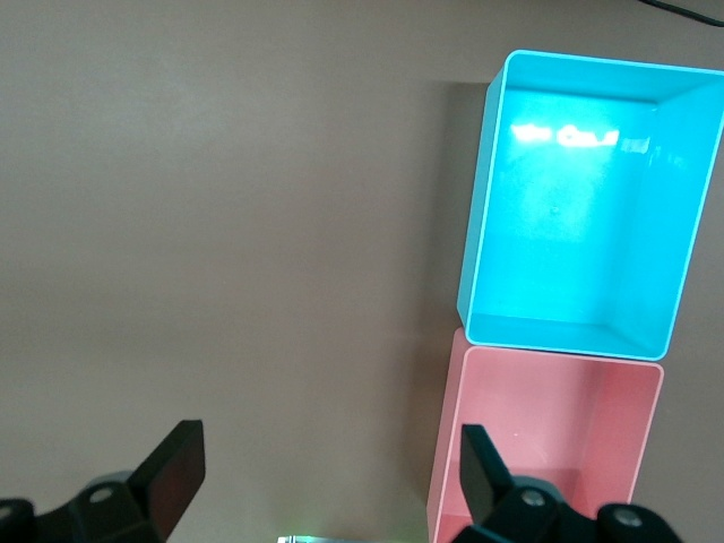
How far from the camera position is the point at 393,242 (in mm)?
585

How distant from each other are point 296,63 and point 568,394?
582mm

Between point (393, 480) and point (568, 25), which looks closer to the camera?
point (568, 25)

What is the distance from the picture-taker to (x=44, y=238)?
585 mm

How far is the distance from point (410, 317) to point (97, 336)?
44.0 centimetres

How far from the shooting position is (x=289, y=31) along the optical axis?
0.533 m

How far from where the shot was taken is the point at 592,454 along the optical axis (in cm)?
63.0

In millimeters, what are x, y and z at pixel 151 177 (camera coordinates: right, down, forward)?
(-279, -126, 569)

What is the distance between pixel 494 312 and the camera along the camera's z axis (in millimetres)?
603

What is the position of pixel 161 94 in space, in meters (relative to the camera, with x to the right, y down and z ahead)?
(-0.257, -0.226, 0.548)

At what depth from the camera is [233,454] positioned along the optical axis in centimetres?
65.0

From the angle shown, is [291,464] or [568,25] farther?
[291,464]

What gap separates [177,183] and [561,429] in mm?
641

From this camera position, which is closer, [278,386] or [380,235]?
[380,235]

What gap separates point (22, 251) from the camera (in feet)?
1.931

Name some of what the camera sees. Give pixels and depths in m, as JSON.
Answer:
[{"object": "pink bin", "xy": [543, 440], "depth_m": 0.642}]

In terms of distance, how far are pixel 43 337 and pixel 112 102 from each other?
0.342 m

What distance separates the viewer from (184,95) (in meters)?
0.548
